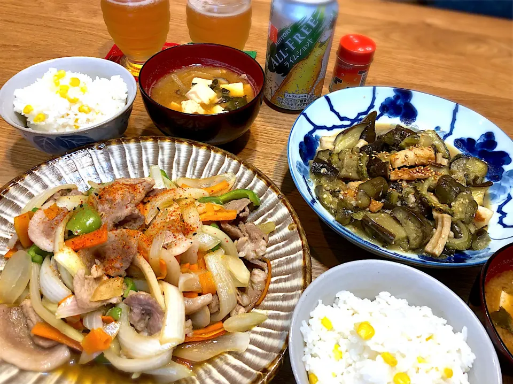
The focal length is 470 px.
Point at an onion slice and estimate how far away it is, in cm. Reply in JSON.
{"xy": [46, 312], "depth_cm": 30.8}
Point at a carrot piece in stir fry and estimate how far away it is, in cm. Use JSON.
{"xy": [54, 335], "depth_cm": 30.6}
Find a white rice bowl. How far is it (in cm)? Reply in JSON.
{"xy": [70, 101], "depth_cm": 41.7}
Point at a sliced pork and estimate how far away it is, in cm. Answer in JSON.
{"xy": [121, 199], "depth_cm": 33.8}
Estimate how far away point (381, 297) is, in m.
0.318
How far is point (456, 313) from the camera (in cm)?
30.2
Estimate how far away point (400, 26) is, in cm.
69.9
